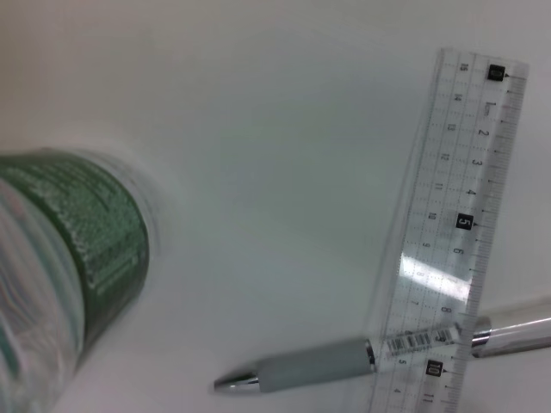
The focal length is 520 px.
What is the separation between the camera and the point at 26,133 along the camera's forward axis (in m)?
0.178

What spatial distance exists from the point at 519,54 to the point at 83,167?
5.48 inches

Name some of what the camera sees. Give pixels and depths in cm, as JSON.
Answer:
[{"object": "ruler", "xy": [457, 231], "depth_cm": 17.9}, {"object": "pen", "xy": [337, 361], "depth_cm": 18.1}]

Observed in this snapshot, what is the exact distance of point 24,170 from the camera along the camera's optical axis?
0.371ft

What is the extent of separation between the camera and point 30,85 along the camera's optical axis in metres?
0.176

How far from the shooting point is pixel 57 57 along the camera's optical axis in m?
0.175

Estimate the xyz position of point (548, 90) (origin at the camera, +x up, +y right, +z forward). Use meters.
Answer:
(0.039, 0.091, 0.172)

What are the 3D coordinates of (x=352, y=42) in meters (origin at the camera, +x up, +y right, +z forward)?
(0.054, 0.027, 0.172)

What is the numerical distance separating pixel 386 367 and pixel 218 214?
7.9cm

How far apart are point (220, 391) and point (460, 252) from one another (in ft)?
0.319

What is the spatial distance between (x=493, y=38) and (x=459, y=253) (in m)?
0.071

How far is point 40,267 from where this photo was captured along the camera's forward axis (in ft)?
0.316

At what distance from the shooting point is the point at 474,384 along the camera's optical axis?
18.5cm

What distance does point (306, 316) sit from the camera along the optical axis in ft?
0.605

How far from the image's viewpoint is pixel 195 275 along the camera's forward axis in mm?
183
